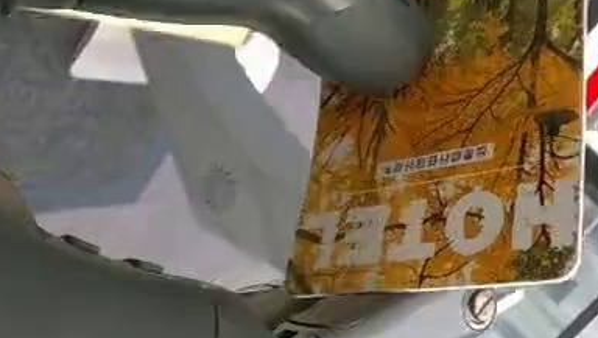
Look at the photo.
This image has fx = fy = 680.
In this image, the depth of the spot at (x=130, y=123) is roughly 1.8 m.
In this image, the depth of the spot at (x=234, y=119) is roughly 1.5 m.
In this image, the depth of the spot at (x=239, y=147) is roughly 1.4 m.
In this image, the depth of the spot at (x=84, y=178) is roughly 1.9 m.
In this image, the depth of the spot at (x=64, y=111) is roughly 1.7 m.
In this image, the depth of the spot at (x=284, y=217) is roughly 1.3 m.
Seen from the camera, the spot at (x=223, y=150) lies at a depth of 1.4 m.
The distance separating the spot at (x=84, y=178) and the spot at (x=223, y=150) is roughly 0.6 m.
